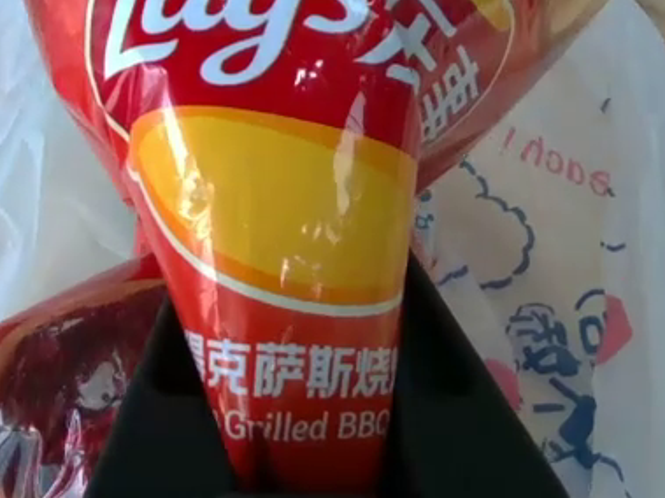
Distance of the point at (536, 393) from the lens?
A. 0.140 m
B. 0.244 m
B

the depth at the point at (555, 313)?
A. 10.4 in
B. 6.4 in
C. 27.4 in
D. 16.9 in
A

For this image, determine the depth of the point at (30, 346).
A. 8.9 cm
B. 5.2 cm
A

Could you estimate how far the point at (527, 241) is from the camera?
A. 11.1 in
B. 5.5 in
A

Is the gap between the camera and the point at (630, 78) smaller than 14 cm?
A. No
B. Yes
A

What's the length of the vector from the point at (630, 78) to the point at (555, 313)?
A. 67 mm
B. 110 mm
B

